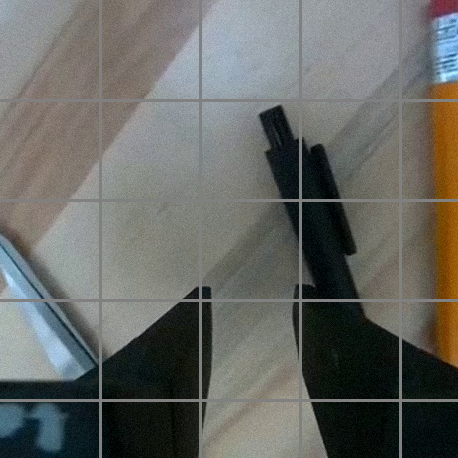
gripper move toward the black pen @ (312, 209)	0.5 inches to the right, then 1.0 inches up, then 0.0 inches forward
